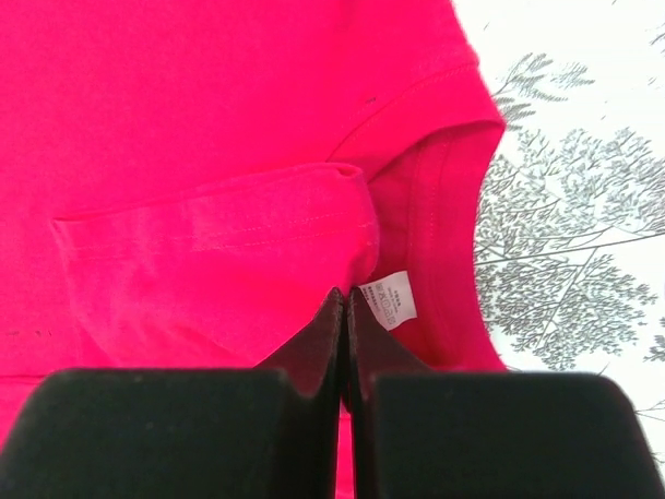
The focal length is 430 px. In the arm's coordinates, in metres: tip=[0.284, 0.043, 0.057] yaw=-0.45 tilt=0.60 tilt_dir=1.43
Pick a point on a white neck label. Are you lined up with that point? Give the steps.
White neck label: pixel (389, 299)
Where the gripper would land if lowered straight down: (359, 270)
Gap right in the image ~ 0.011 m
Gap up in the image ~ -0.017 m
Image right, in the arm's axes = (cos(yaw), sin(yaw)) = (cos(-0.45), sin(-0.45)) = (0.900, -0.435)
Image up, in the arm's axes = (-sin(yaw), cos(yaw)) = (0.435, 0.900)
Move = gap right * image right + gap up * image up = 0.011 * (0.900, -0.435) + (-0.017) * (0.435, 0.900) = (0.003, -0.020) m
New position = tip + move = (0.284, 0.043) + (0.003, -0.020) = (0.287, 0.023) m
Distance to move = sqrt(0.003**2 + (-0.020)**2) = 0.02022 m
Lined up (within 0.02 m)? 0.02022 >= 0.02, so no
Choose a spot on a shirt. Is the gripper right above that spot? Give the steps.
Shirt: pixel (220, 106)
Where the gripper would land if lowered straight down: (359, 270)
Gap right in the image ~ -0.063 m
Gap up in the image ~ 0.064 m
Image right, in the arm's axes = (cos(yaw), sin(yaw)) = (cos(-0.45), sin(-0.45)) = (0.900, -0.435)
Image up, in the arm's axes = (-sin(yaw), cos(yaw)) = (0.435, 0.900)
Move = gap right * image right + gap up * image up = -0.063 * (0.900, -0.435) + 0.064 * (0.435, 0.900) = (-0.029, 0.085) m
New position = tip + move = (0.284, 0.043) + (-0.029, 0.085) = (0.255, 0.128) m
Distance to move = sqrt((-0.029)**2 + 0.085**2) = 0.090 m
Lined up (within 0.02 m)? 0.090 >= 0.02, so no
